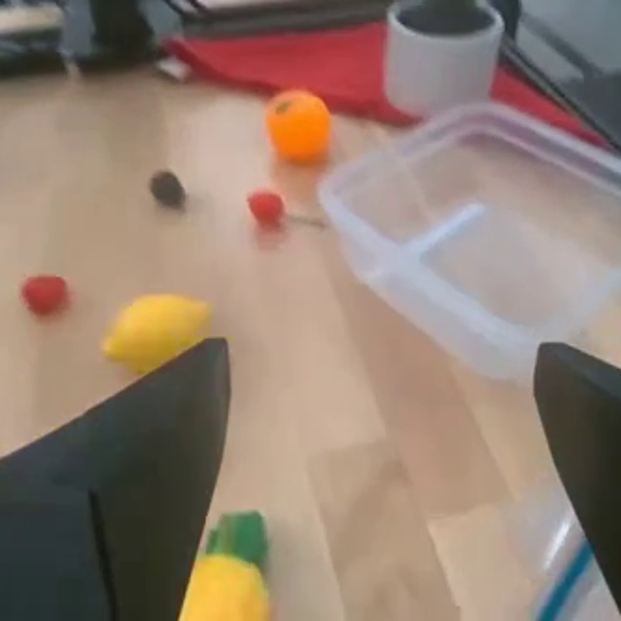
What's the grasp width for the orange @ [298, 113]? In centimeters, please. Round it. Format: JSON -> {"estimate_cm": 5}
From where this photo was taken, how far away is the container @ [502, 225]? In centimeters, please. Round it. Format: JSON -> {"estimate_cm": 44}
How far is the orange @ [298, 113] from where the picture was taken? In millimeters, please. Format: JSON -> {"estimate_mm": 476}
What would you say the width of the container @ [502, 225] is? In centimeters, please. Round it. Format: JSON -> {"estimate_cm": 16}
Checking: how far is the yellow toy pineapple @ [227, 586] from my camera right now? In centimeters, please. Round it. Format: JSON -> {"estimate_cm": 24}
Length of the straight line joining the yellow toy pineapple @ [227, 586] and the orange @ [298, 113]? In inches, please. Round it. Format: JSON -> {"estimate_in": 14}
